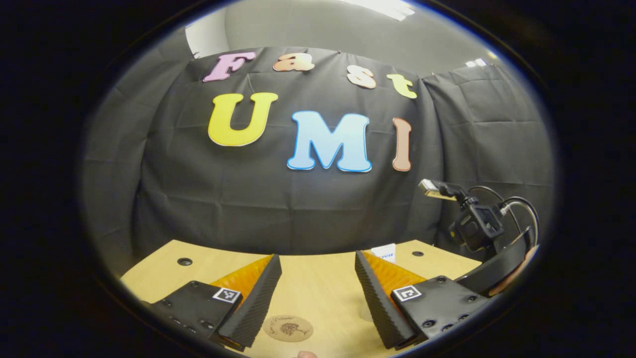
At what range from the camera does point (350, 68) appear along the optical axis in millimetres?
852

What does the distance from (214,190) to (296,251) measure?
0.505 m

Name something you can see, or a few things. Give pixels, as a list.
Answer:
- coaster [288,328]

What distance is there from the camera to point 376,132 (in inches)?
32.40

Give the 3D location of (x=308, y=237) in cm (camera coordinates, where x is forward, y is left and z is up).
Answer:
(70.1, 4.5, -29.2)

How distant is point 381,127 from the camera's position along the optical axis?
0.833 m

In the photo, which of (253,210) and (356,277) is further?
(253,210)

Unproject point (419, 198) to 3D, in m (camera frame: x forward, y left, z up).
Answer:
(0.838, -0.625, -0.112)

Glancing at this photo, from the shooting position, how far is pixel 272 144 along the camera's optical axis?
71.0cm

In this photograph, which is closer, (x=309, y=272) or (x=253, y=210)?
(x=309, y=272)

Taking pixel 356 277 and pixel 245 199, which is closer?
pixel 356 277

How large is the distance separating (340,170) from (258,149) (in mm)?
407

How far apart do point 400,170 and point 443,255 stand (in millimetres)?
580

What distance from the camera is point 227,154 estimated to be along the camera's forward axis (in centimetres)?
64.8

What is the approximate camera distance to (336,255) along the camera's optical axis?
610 mm

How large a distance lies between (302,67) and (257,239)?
1178 millimetres

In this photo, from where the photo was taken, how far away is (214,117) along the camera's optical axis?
2.047ft

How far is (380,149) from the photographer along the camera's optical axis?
31.95 inches
